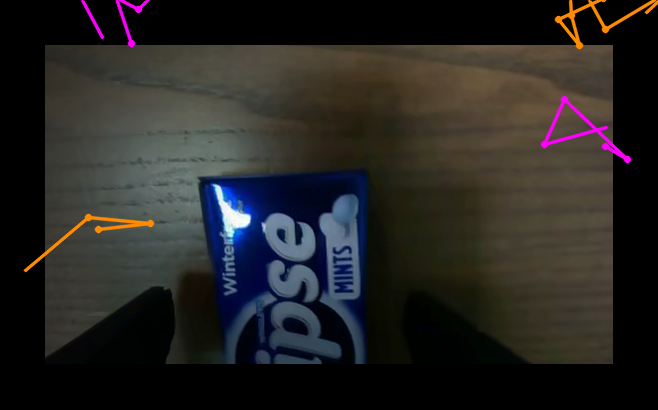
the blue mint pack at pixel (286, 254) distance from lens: 3 inches
